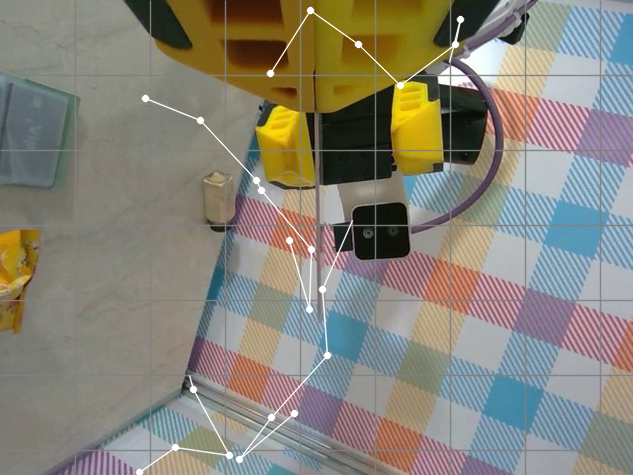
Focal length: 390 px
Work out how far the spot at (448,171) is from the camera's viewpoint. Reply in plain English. That's 77 cm.
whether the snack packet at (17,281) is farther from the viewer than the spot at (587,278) No.
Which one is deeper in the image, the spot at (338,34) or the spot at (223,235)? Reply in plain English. The spot at (223,235), by depth.
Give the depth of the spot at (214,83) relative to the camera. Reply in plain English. The camera is 63 cm from the spot at (214,83).
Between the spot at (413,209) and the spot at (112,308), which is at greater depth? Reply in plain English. The spot at (413,209) is further.
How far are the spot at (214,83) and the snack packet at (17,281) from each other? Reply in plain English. Estimated: 41 cm.
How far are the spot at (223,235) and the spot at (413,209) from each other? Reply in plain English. It comes to 40 cm.
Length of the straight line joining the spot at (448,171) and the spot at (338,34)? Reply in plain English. The distance is about 76 cm.
